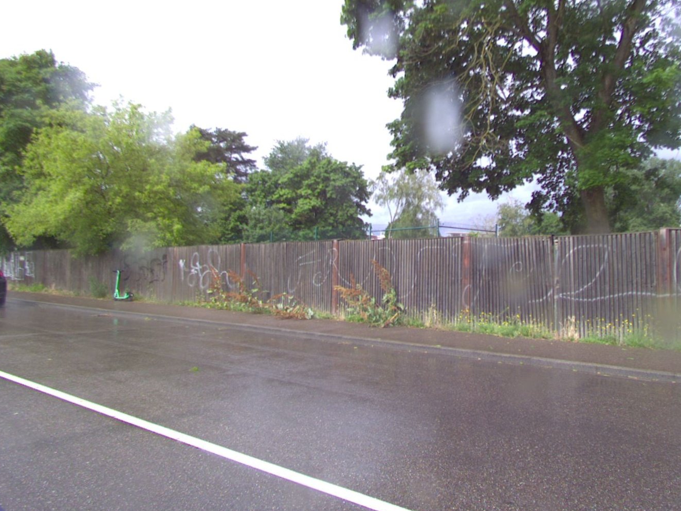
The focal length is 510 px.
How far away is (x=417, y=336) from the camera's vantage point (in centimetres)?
1167

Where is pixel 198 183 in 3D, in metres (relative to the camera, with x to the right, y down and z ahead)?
(-6.41, -3.20, 24.09)

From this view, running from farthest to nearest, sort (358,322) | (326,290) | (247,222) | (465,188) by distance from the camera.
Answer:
(247,222) > (465,188) > (326,290) > (358,322)

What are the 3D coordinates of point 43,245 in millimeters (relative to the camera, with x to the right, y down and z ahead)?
(-18186, -603, 33460)

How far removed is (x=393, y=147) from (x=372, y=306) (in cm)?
955

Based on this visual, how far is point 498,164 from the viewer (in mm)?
17908

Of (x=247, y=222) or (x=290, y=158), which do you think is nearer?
(x=247, y=222)

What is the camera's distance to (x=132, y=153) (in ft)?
68.5

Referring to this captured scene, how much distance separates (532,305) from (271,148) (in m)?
69.7

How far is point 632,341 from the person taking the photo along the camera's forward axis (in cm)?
868

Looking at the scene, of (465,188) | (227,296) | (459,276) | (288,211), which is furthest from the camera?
(288,211)

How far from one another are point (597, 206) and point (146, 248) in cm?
1705

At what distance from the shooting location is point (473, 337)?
414 inches

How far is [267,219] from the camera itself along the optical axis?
60.6m

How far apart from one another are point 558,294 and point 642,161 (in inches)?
376

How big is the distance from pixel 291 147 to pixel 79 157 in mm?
58910

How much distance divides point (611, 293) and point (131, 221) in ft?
58.9

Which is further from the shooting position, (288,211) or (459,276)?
(288,211)

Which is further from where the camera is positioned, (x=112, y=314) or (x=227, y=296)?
(x=112, y=314)

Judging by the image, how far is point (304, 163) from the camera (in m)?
73.9

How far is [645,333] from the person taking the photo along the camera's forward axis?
873 cm

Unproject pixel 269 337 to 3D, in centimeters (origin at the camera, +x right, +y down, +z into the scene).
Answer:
(-156, 177, 1167)

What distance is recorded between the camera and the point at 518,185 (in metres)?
19.8
